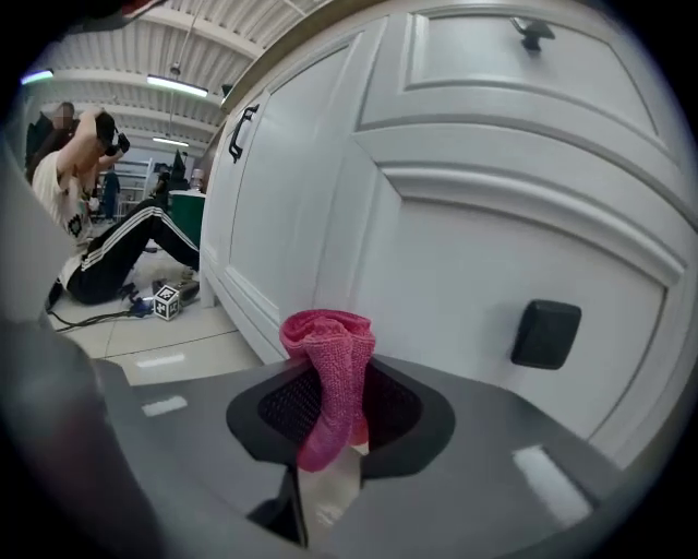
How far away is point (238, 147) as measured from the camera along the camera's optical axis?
0.826 ft

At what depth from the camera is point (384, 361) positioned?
0.290 ft

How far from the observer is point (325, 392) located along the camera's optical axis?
0.09 meters

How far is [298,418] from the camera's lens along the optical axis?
72 mm

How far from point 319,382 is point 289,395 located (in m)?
0.03

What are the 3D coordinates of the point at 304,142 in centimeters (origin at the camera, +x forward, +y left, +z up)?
(15.1, 4.8, 14.8)

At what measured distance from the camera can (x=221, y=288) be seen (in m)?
0.32

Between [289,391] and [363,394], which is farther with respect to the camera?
[363,394]

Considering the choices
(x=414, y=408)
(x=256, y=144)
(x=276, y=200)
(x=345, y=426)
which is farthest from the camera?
(x=256, y=144)

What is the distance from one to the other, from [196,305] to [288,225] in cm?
75.3

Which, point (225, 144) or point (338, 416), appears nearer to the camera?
point (338, 416)

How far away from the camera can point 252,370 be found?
7.0 centimetres

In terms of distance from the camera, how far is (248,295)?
22.9cm

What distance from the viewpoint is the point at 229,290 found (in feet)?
0.92

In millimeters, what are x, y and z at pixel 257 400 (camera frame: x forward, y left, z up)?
(51, 35, -49)

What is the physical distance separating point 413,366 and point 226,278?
35.5 centimetres

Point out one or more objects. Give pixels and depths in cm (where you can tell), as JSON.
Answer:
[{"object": "cloth", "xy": [326, 339], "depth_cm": 8.6}, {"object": "person", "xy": [72, 207]}, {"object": "cube", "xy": [166, 304]}]
